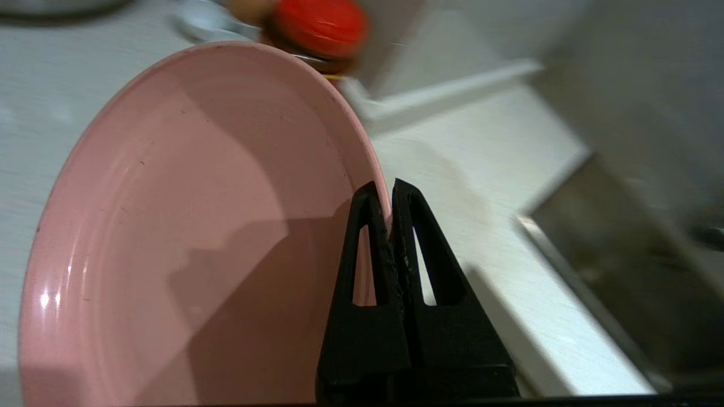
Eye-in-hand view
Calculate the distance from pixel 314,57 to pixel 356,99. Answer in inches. 4in
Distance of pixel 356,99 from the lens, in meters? 0.40m
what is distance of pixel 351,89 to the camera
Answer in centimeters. 40cm
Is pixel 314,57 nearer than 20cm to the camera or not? no
